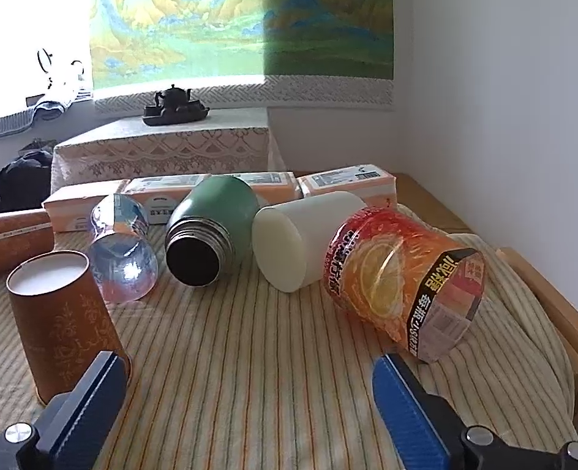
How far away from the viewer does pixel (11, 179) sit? That's 1.230 m.
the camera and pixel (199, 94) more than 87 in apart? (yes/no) No
